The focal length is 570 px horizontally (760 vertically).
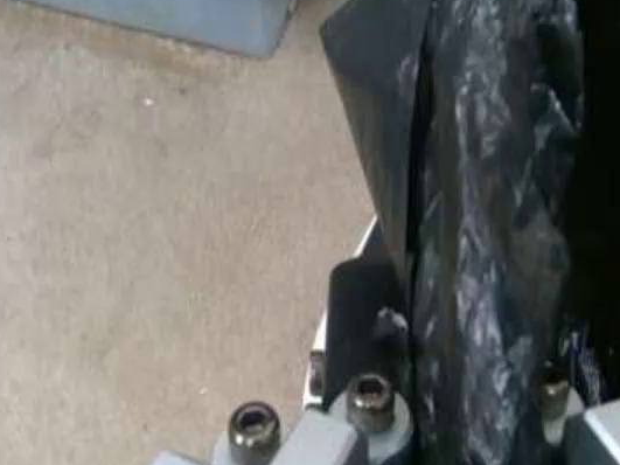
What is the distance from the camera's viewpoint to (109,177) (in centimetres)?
48.5

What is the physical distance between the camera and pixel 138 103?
0.514 m

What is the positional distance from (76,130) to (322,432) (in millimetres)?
467

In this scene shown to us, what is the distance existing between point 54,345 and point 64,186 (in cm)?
10.7

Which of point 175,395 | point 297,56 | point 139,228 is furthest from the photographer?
point 297,56

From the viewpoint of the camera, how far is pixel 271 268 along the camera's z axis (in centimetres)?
44.0

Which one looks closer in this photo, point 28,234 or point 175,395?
point 175,395

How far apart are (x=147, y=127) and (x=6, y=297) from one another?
0.490ft

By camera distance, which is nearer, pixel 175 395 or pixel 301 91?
pixel 175 395

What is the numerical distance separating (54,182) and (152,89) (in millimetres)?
101

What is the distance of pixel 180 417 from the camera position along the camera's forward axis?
1.310 feet

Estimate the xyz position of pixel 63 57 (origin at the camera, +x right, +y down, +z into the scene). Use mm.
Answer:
(-224, -119, 541)

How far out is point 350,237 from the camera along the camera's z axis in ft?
1.458

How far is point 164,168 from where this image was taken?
1.590 feet

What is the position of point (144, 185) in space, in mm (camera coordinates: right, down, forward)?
(-135, -28, 479)

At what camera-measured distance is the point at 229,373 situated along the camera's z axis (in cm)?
40.9

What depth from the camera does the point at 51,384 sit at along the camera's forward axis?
1.367 feet

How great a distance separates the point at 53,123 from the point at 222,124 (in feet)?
0.487

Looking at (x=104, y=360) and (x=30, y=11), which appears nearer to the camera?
(x=104, y=360)

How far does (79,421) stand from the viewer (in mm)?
404

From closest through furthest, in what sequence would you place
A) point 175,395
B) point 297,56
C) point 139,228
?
1. point 175,395
2. point 139,228
3. point 297,56

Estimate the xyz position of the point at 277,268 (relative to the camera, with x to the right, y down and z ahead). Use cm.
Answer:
(-2.4, 2.1, 43.9)

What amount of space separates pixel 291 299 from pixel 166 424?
0.358ft
